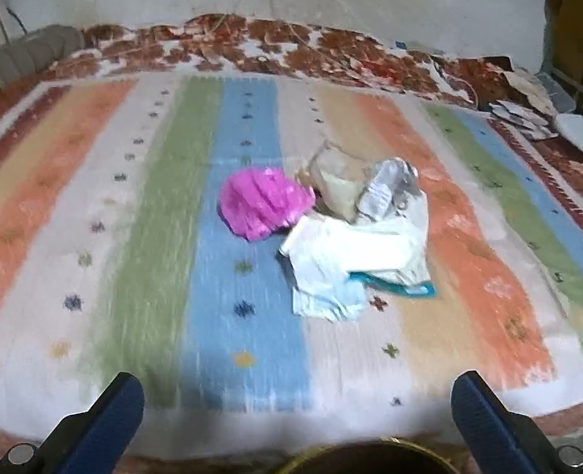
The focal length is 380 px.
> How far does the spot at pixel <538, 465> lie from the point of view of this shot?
5.8 centimetres
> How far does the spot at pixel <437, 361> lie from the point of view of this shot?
35.8 centimetres
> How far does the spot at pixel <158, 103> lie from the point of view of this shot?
74.8 centimetres
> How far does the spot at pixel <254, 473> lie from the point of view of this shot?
34.3 centimetres
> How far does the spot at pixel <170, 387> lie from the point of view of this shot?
30.8 centimetres
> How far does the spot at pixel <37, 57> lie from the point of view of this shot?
88.3 centimetres
